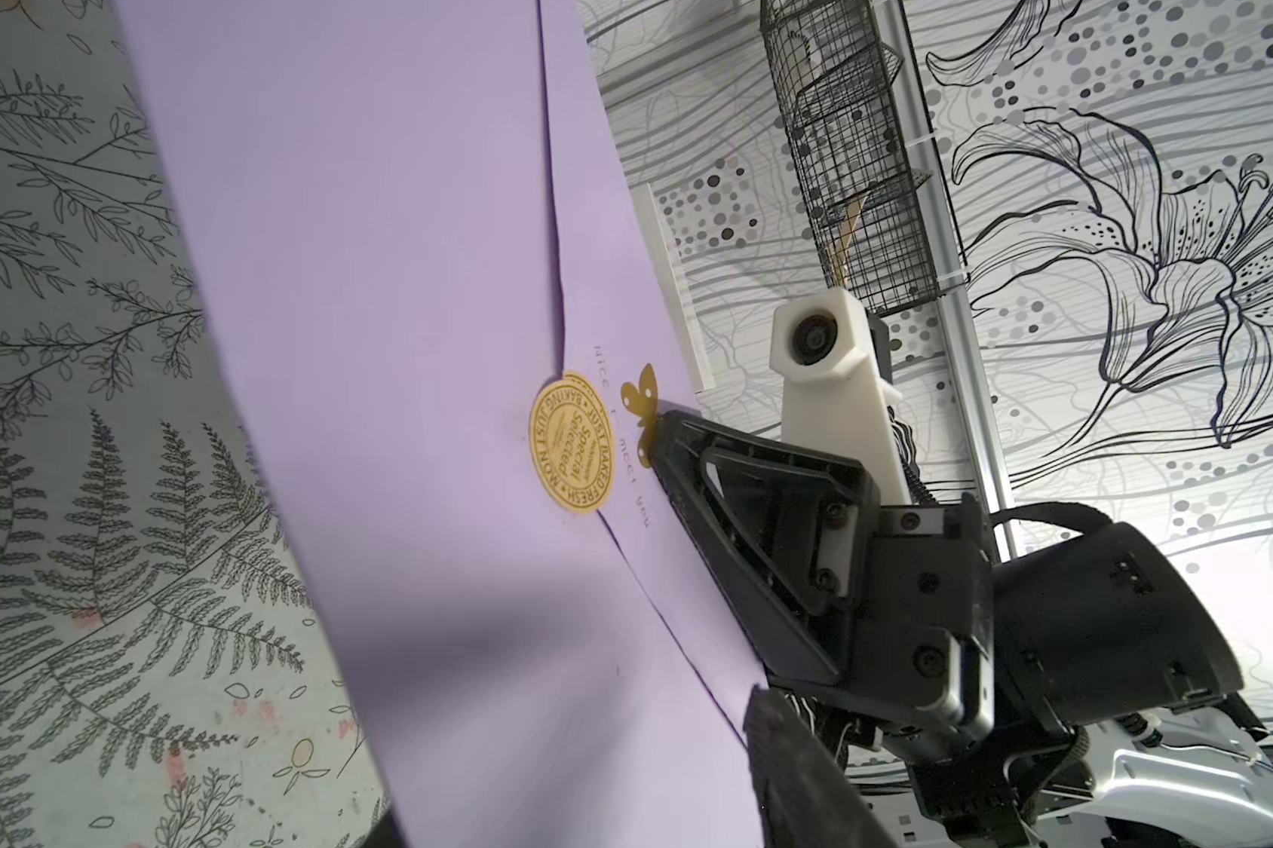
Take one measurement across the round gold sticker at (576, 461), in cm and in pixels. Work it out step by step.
Real size ≈ 2.7 cm
Opposite edges: (556, 380), (589, 512)
Size in pixels = sqrt((589 - 556)^2 + (512 - 380)^2) = 136 px
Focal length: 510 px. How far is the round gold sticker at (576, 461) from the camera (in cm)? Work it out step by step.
Depth = focal length * real size / size in pixels = 510 * 2.7 / 136 = 10.1 cm
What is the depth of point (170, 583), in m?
0.16
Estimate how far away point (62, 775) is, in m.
0.12
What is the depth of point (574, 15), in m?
0.13
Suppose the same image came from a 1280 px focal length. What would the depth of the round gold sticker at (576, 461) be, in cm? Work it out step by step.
Depth = focal length * real size / size in pixels = 1280 * 2.7 / 136 = 25.4 cm
